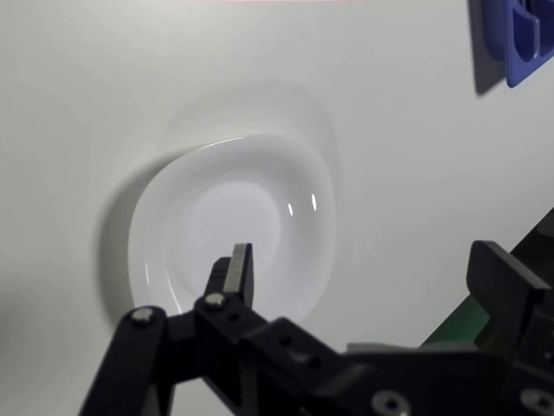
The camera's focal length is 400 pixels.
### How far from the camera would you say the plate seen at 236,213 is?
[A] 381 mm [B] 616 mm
A

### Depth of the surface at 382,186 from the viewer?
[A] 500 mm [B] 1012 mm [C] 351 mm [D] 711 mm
A

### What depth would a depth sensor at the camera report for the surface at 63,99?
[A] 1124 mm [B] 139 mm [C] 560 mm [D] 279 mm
D

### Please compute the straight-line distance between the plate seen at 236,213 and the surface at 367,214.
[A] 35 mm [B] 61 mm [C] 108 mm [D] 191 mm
D

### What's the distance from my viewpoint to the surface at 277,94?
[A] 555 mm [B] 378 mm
B

